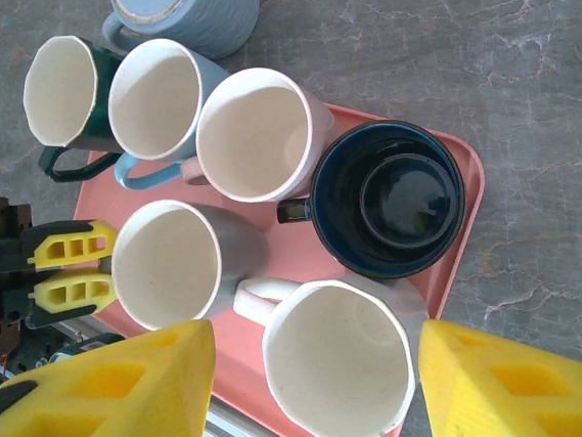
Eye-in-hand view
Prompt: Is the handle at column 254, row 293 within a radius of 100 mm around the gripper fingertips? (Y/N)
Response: N

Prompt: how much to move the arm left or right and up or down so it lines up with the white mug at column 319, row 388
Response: right by 2 mm / down by 131 mm

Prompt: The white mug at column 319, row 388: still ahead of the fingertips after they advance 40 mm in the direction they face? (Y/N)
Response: Y

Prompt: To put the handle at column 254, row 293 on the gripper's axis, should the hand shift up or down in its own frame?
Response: down

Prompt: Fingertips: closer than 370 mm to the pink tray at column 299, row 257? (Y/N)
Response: Y

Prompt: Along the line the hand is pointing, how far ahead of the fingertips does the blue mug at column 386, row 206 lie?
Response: 199 mm

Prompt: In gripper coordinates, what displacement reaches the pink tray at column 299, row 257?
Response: left by 15 mm / down by 128 mm / forward by 210 mm

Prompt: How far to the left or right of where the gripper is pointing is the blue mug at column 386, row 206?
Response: right by 53 mm

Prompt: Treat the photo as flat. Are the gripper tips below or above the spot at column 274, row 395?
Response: above

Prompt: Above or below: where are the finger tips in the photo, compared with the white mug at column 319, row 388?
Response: above

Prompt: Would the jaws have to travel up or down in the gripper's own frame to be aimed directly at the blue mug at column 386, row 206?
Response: down

